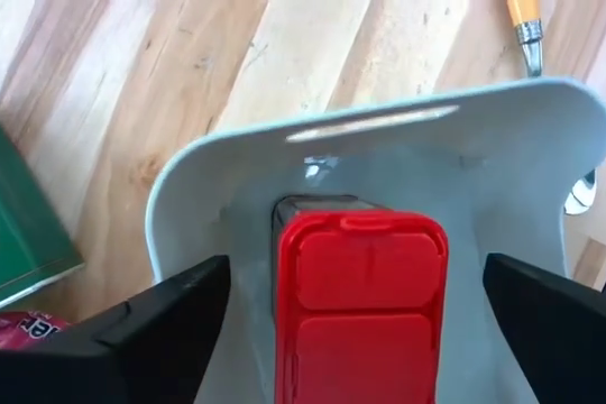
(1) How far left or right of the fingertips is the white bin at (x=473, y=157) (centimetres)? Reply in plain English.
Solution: The left/right displacement of the white bin at (x=473, y=157) relative to the tool tip is 6.5 centimetres right.
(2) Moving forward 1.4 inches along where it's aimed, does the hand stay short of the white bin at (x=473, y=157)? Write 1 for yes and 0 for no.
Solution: 1
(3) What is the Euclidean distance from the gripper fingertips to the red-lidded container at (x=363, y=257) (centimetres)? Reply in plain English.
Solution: Straight-line range from the fingertips to the red-lidded container at (x=363, y=257): 1.6 centimetres.
